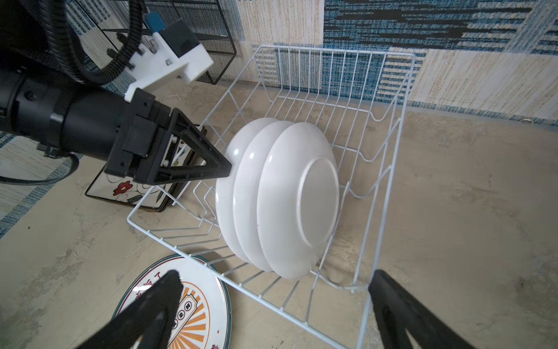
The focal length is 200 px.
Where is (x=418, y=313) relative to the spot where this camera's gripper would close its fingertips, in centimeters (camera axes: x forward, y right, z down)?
(-2.8, 5.0, -0.6)

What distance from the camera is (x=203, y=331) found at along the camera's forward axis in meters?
0.29

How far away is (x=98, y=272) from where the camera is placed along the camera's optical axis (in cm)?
38.0

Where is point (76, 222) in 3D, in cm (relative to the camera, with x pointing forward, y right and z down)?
(45.1, -46.0, 10.9)

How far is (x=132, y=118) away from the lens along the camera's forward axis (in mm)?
145

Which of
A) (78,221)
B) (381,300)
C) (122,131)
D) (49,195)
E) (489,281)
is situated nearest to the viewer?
(381,300)

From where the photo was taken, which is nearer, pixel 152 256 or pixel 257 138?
pixel 257 138

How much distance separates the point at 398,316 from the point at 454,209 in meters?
0.36

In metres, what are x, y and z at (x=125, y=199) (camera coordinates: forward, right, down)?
(0.401, -0.308, 0.053)

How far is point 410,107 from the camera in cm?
46.4

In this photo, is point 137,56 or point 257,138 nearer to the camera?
point 137,56

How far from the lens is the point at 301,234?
9.24 inches

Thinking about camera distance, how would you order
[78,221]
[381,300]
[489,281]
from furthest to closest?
1. [78,221]
2. [489,281]
3. [381,300]

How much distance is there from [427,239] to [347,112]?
0.968 ft

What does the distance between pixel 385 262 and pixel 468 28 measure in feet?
1.32

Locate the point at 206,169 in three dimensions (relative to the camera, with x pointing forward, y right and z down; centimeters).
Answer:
(20.1, -7.1, -0.2)

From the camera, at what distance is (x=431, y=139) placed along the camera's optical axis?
398mm

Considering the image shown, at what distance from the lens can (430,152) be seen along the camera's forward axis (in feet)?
1.26

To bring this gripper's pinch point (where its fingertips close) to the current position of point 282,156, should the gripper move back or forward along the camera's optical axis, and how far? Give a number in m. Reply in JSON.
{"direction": "forward", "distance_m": 0.127}

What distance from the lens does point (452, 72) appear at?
39.4 centimetres

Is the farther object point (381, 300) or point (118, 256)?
point (118, 256)

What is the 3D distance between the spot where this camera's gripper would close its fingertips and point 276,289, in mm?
250

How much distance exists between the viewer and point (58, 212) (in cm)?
47.6

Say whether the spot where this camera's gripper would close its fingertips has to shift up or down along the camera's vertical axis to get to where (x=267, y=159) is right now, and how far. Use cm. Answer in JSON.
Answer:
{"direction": "up", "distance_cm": 6.3}

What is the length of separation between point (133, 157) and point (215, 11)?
48.9 cm

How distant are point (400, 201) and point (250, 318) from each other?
309 mm

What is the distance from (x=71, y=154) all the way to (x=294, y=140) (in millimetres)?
203
